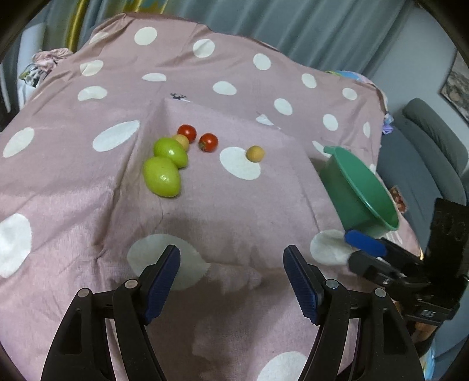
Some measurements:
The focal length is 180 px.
With fingers that open to 4 cm, is the dark red tomato seen at x=209, y=142 too wide for the gripper to close around it? Write 1 for yes and 0 for no. 0
Which horizontal direction does the green bowl seen at x=363, y=205 take toward the dark red tomato seen at x=209, y=142 in this image, right or left? left
Seen from the camera, does the dark red tomato seen at x=209, y=142 have to move closer or farther to get over to the yellow-green fruit seen at x=161, y=176? closer
Compared to the yellow-green fruit seen at x=161, y=176, is the green bowl seen at x=363, y=205 more to the left or to the right in this photo? right
